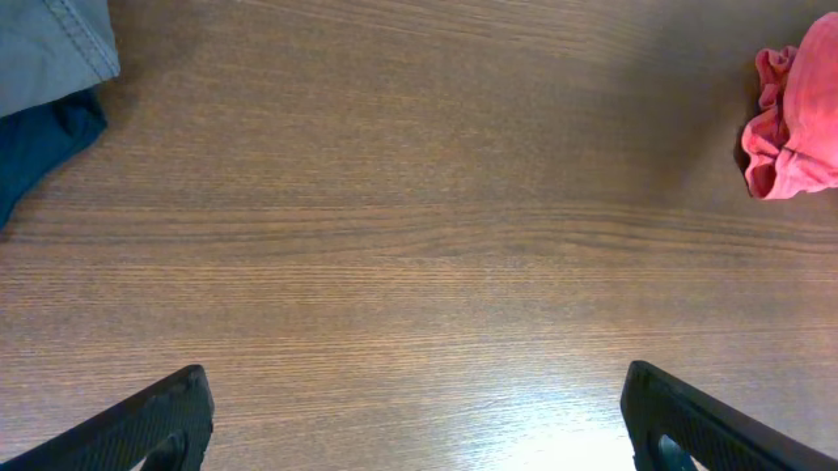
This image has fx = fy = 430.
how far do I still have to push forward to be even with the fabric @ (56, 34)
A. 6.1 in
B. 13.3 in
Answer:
A. 6.1 in
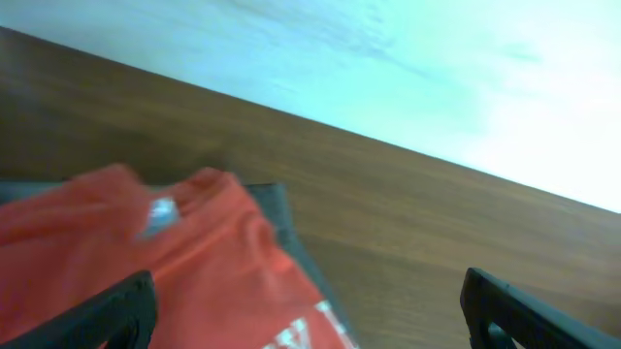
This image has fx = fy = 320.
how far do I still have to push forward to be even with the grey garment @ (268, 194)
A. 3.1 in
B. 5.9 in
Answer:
B. 5.9 in
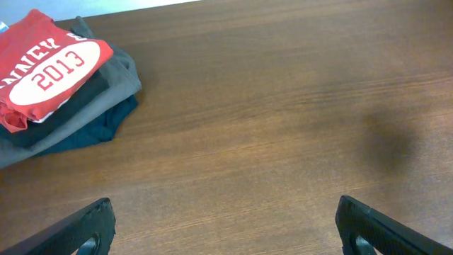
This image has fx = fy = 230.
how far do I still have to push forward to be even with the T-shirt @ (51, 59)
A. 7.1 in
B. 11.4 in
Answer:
B. 11.4 in
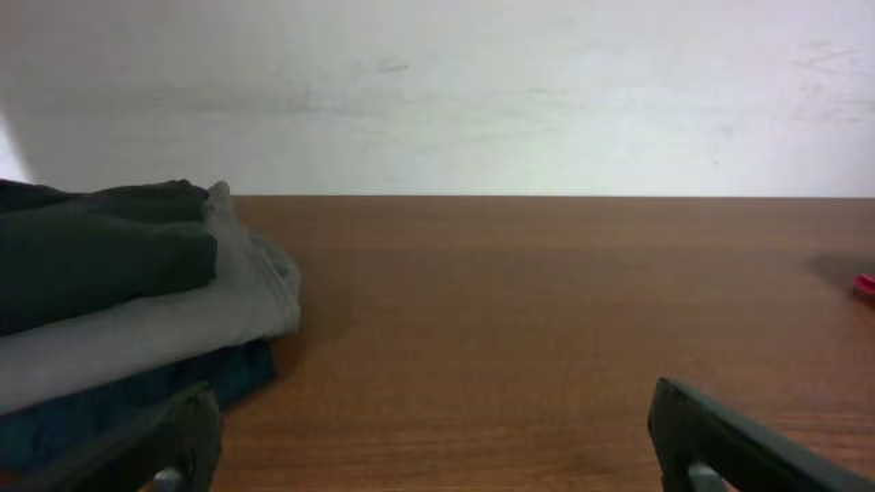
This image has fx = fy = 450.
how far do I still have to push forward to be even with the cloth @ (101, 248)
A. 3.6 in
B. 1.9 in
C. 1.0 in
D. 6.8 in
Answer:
D. 6.8 in
